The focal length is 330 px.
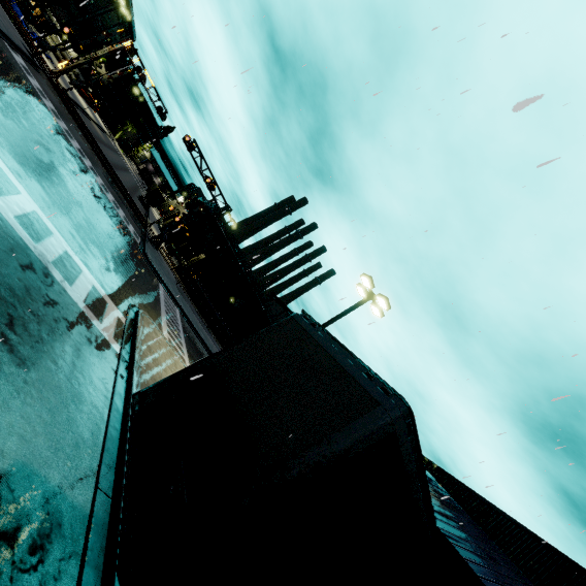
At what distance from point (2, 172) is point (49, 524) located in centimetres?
970

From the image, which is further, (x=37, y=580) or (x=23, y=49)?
(x=23, y=49)

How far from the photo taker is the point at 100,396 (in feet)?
25.1

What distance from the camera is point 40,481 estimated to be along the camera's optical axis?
472 cm

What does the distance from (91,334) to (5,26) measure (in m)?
27.3

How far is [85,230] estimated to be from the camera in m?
14.1

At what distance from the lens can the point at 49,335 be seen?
276 inches

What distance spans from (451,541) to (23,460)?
37.8ft

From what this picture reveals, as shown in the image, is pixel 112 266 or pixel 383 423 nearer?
pixel 383 423

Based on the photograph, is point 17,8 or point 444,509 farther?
point 17,8

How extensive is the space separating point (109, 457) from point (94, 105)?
5567 cm

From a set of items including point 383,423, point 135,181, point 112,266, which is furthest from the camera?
point 135,181

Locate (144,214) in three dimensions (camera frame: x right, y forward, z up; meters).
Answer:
(-21.95, 48.23, 11.63)

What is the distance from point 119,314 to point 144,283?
27.4ft

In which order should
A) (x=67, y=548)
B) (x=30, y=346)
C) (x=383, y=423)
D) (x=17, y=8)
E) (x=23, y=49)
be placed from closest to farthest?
(x=383, y=423)
(x=67, y=548)
(x=30, y=346)
(x=23, y=49)
(x=17, y=8)

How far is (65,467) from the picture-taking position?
533cm

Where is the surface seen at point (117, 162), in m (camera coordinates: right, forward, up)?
(-28.64, 52.91, 21.15)

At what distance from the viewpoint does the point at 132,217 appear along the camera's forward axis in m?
32.3

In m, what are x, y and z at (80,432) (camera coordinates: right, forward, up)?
(-4.09, 6.22, -2.69)

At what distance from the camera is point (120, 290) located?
1408 cm

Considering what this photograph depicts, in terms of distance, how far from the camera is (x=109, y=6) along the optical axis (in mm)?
51874

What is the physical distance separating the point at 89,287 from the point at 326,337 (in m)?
9.61

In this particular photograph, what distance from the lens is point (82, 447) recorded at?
19.7ft
